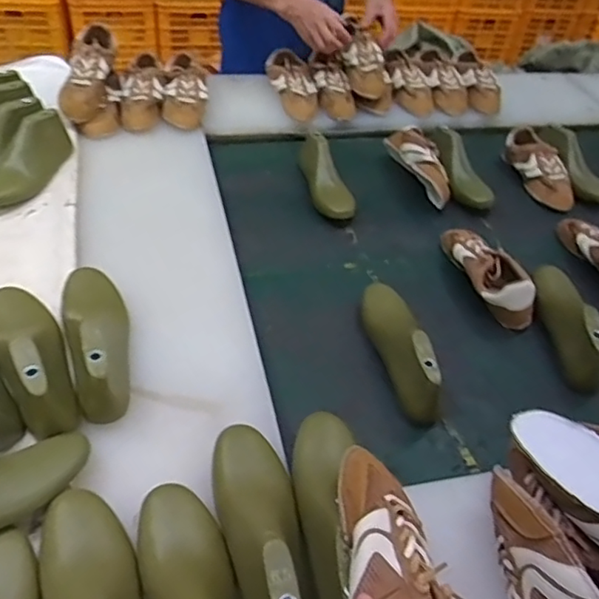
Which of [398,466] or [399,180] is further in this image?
[399,180]

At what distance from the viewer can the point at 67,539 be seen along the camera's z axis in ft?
1.72

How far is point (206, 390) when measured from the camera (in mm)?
705

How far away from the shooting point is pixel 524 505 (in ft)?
1.75

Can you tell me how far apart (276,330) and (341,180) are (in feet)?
1.32

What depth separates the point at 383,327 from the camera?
839mm

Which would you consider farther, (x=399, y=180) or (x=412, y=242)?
(x=399, y=180)

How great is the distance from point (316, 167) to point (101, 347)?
60.9 cm

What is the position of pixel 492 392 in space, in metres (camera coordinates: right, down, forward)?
(0.266, 0.128, 0.806)

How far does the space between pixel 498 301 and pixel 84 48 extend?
35.16 inches

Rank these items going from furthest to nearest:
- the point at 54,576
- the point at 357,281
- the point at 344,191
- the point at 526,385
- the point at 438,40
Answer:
the point at 438,40 > the point at 344,191 > the point at 357,281 > the point at 526,385 > the point at 54,576

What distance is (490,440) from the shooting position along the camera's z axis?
2.438 ft

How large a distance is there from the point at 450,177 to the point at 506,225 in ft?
0.49

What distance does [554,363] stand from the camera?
0.87 meters

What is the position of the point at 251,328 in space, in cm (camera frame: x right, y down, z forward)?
(-6.4, 3.9, 77.6)

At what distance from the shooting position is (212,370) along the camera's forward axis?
0.72 metres

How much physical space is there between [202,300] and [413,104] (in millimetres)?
812

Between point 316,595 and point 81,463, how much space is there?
0.874 feet

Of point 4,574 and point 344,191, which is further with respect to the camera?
point 344,191

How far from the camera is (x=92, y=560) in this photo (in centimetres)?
50.2

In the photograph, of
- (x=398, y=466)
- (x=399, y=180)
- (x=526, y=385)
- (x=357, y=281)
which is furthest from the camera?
(x=399, y=180)

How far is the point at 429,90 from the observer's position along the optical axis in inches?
52.32

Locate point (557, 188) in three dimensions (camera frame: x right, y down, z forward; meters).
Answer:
(0.529, -0.227, 1.196)
